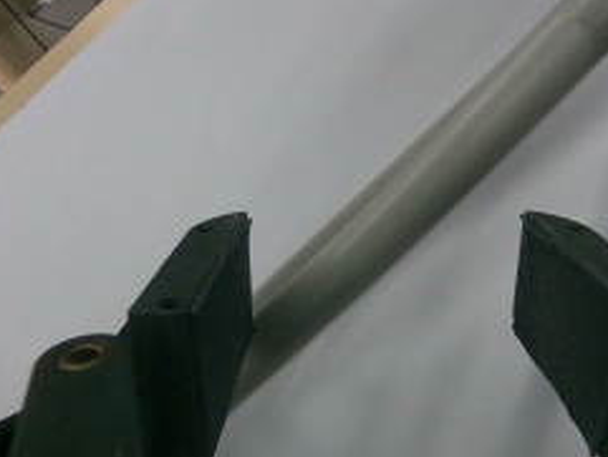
So how far away from us is the point at 61,258 in this picture in m? About 0.269 m.
Compute the norm of the vector from the point at 372,397 to the point at 331,69. Measure in m. About 0.173 m.
What is the distance between the point at 601,316 and the point at 508,243, measured point to point in m? About 0.111 m.
The point at 41,130 is it farther from camera than the point at 372,397? Yep.
Judging from the image, how far is the point at 61,258 from the point at 97,82 in m? About 0.149 m.
